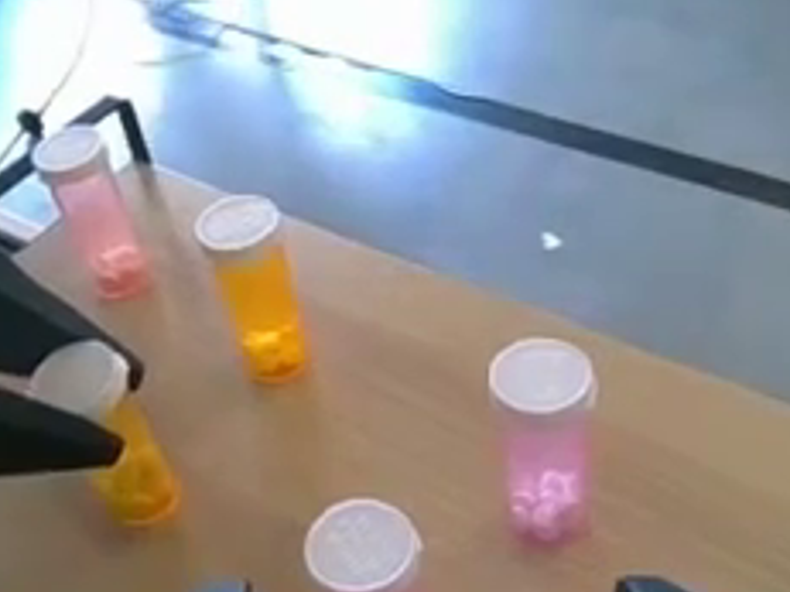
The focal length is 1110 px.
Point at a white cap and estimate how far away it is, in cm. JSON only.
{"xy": [360, 549], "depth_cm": 25.8}
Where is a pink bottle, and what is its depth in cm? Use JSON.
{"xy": [542, 367], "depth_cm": 28.6}
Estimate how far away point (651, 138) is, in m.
2.04
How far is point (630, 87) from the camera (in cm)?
215.5
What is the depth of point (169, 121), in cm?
233.2
